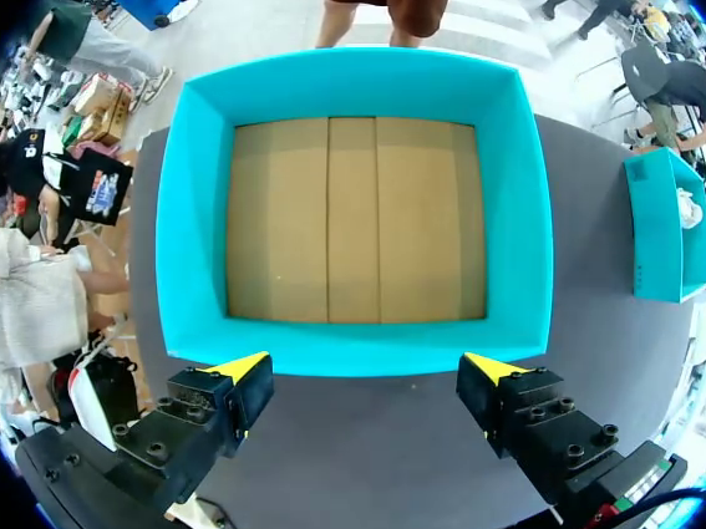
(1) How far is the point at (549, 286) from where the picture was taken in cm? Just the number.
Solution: 19.2
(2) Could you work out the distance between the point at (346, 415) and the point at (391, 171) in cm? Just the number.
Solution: 34.9
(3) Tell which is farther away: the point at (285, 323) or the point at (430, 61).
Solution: point at (285, 323)
